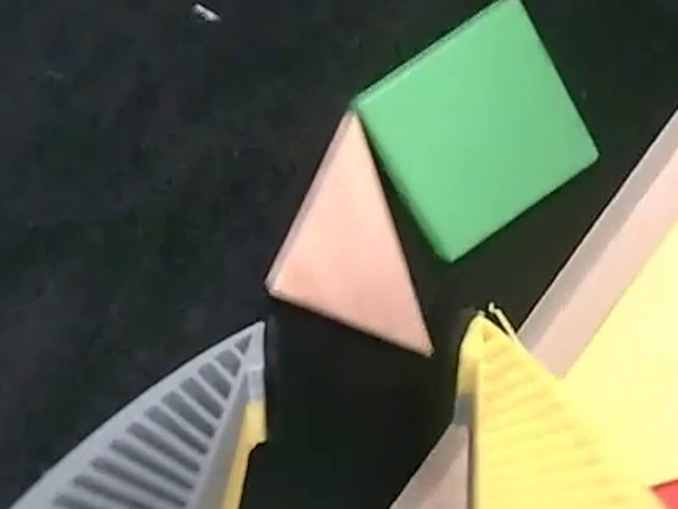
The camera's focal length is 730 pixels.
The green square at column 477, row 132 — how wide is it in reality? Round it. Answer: Roughly 4 centimetres.
